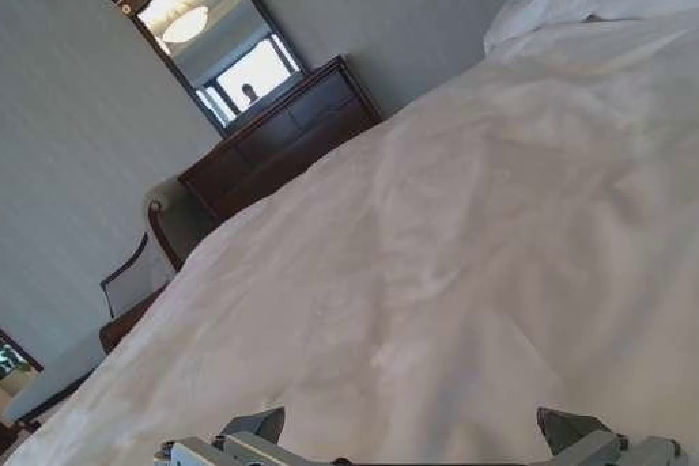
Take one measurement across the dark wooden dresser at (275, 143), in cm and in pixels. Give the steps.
Actual span ≈ 113.9 cm
Endpoints: (196, 197), (360, 87)
Span in the image = √((360 − 196)² + (197 − 87)²) = 197 px
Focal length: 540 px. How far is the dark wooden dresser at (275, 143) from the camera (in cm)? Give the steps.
Depth = focal length × actual span ÷ span in the image = 540 × 113.9 ÷ 197 = 312.2 cm
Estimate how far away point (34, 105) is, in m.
3.338
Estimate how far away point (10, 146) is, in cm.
344.3
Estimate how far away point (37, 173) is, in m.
3.519
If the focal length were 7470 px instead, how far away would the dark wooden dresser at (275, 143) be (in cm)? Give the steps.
Depth = focal length × actual span ÷ span in the image = 7470 × 113.9 ÷ 197 = 4318.9 cm
